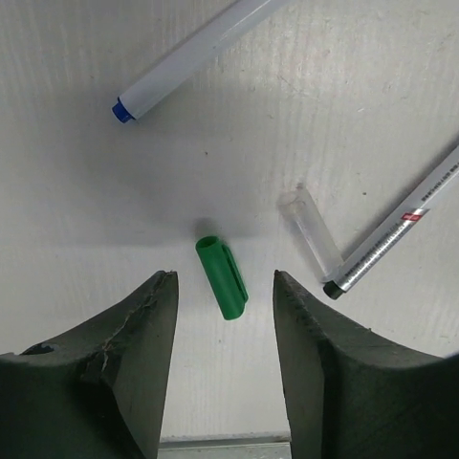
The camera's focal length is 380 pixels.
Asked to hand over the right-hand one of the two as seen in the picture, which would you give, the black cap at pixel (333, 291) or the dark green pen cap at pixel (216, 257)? the black cap
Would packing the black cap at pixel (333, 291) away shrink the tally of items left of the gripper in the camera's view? no
